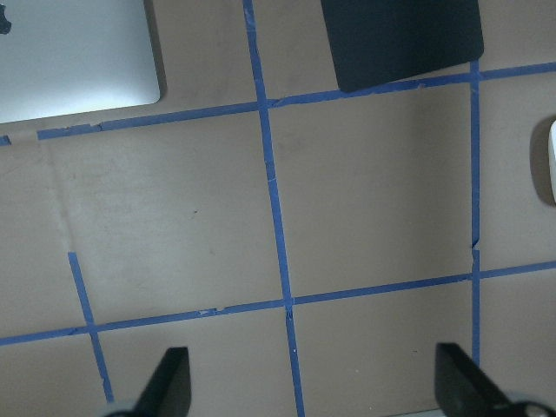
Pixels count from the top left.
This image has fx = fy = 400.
### What's the camera depth reading for the spot at (150, 16), in centimeters?
41.7 centimeters

### How far does the camera sit from the spot at (35, 50), in centimeters?
41.5 centimeters

### What's the camera's distance to the spot at (409, 313), in centimeters?
51.5 centimeters

